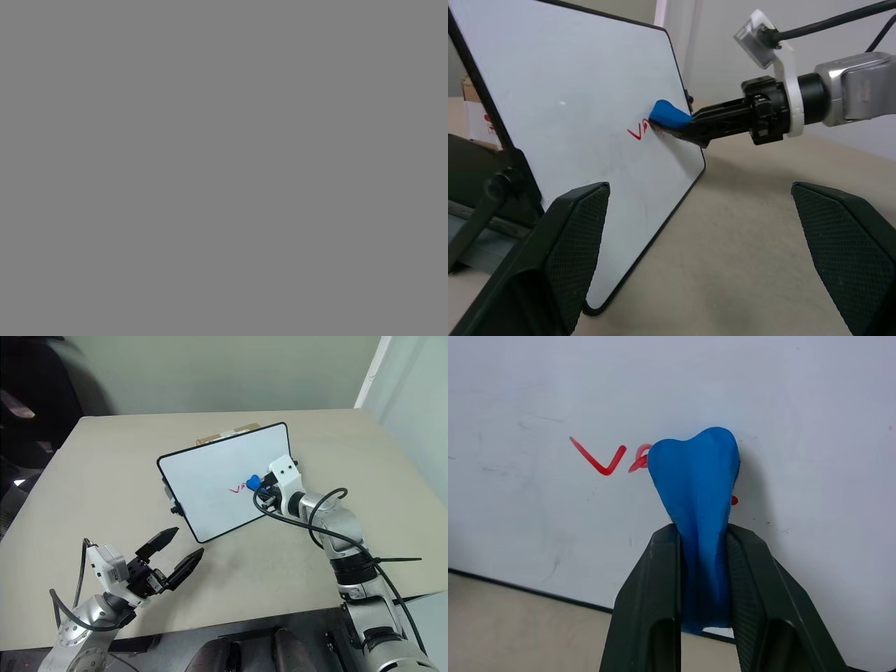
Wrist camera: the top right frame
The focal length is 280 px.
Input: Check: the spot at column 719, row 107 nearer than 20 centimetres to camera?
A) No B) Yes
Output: A
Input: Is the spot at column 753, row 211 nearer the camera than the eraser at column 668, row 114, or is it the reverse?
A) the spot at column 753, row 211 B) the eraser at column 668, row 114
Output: B
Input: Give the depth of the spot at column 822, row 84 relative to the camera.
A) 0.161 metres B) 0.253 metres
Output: B
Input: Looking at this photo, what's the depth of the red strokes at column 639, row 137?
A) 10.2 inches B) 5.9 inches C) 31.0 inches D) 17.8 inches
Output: A
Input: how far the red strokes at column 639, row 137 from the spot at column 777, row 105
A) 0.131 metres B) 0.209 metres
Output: A
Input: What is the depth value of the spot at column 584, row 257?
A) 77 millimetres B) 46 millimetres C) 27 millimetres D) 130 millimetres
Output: A
